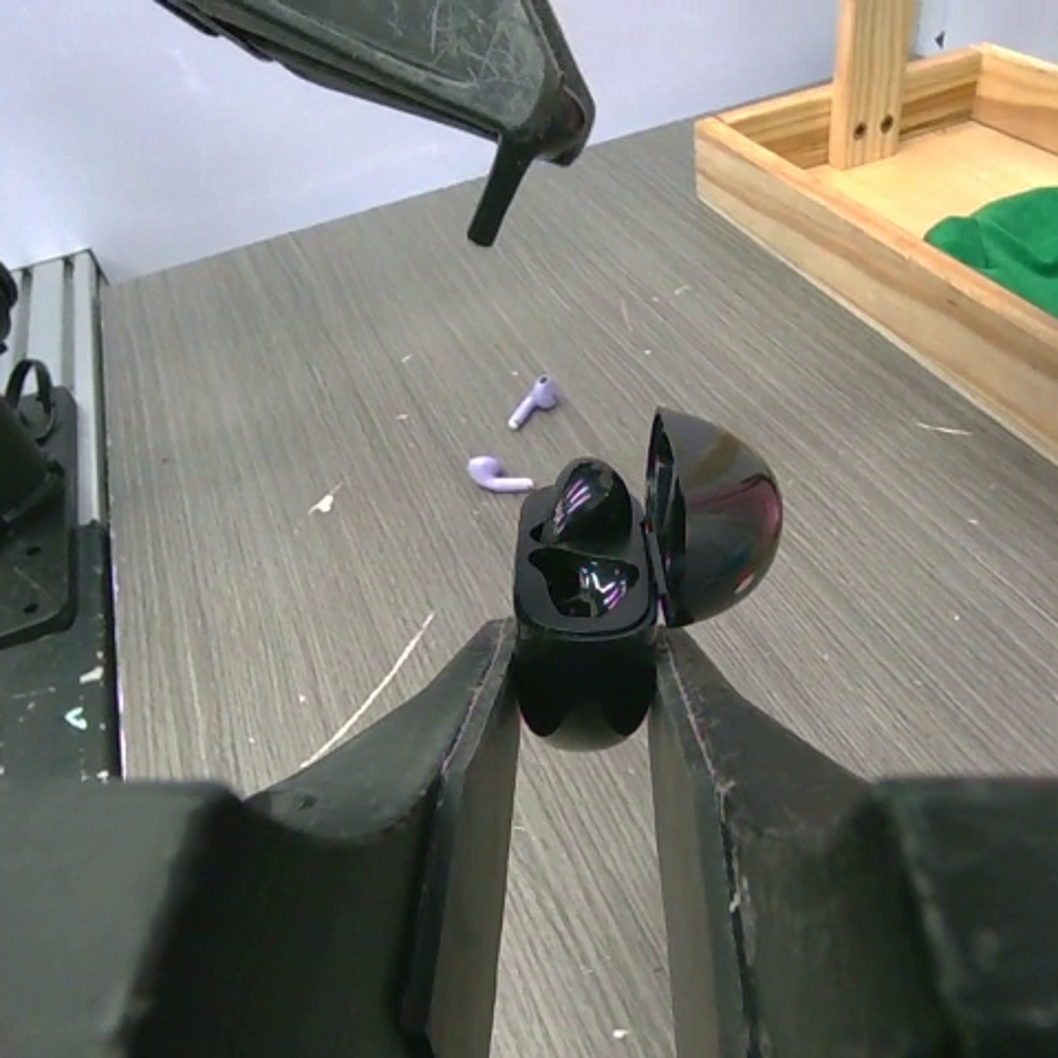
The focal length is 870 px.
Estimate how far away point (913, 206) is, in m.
0.55
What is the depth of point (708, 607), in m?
0.12
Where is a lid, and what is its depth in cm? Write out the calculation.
Pixel: (713, 494)
Opposite edges: (714, 426), (714, 613)
Span in the image = 613 - 426 = 187 px
Physical span ≈ 2.7 cm
Distance from the camera = focal length · physical span / span in the image = 870 · 2.7 / 187 = 12.6 cm
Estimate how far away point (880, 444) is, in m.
0.40
